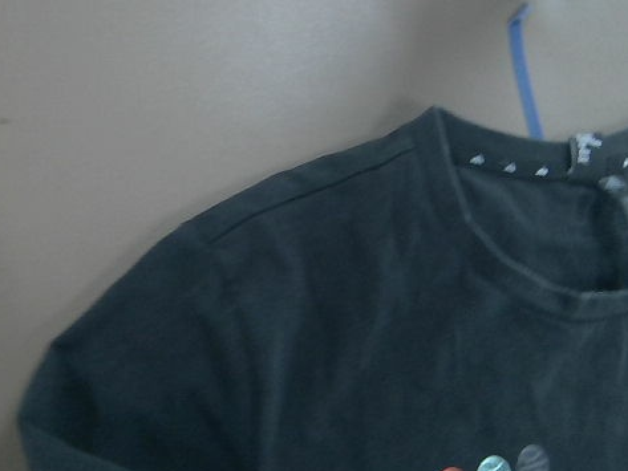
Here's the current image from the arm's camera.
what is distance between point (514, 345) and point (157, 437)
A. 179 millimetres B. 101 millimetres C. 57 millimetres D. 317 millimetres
A
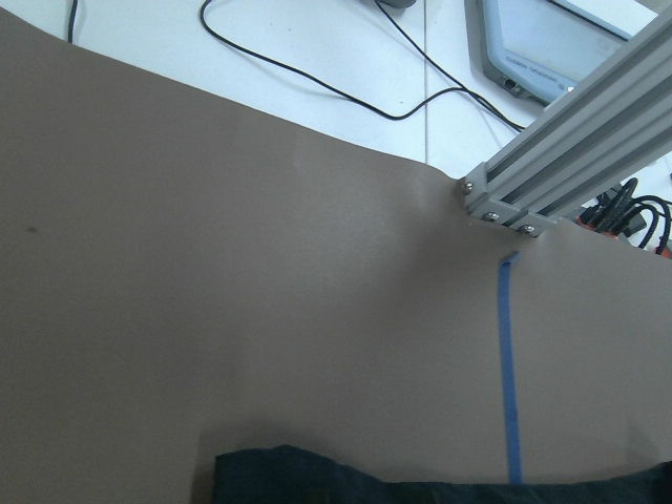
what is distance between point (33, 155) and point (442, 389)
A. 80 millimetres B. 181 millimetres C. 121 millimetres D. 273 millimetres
D
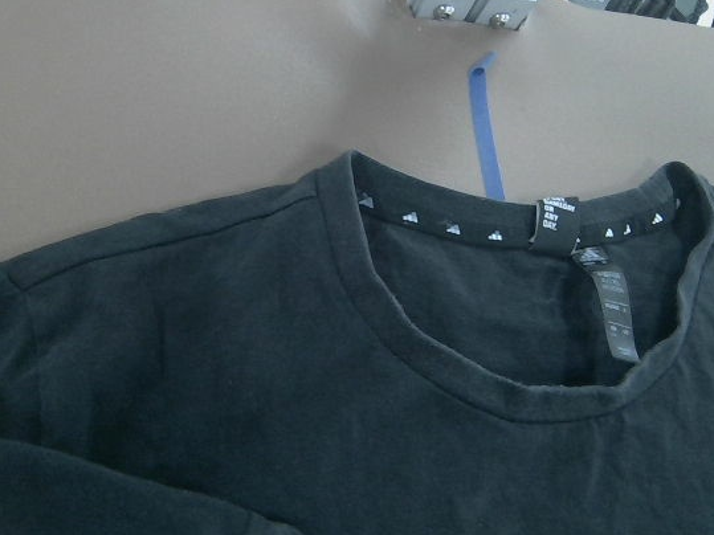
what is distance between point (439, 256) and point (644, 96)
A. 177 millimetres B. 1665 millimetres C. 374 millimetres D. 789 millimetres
A
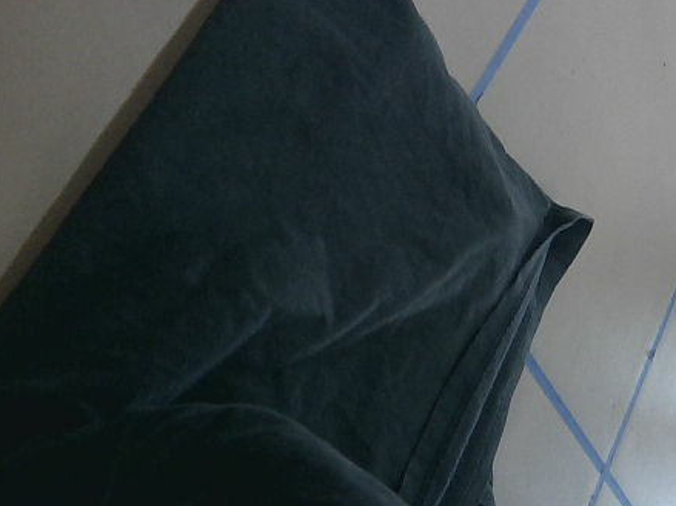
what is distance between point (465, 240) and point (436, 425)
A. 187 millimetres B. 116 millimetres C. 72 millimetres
B
